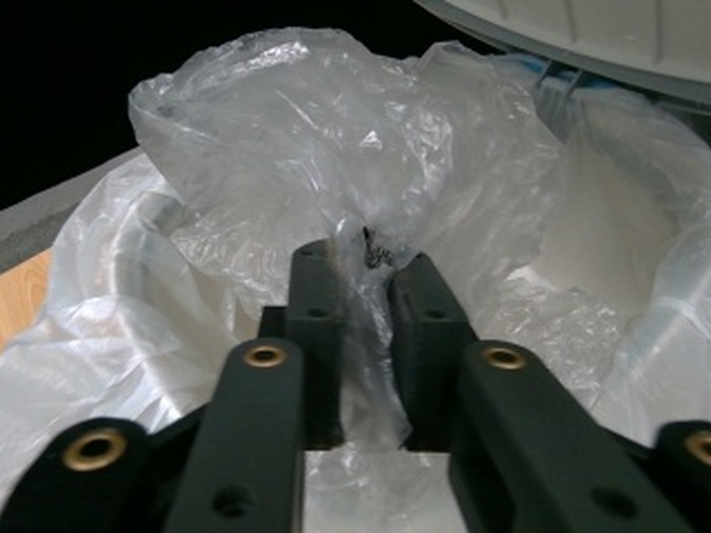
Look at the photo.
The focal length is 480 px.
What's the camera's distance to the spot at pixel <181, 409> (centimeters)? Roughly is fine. 13 cm
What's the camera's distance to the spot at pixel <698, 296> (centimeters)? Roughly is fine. 15 cm
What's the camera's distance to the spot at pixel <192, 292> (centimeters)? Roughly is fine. 20 cm
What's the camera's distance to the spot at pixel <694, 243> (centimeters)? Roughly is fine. 16 cm
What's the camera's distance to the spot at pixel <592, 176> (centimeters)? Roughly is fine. 22 cm
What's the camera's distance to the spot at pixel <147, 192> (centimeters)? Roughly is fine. 19 cm
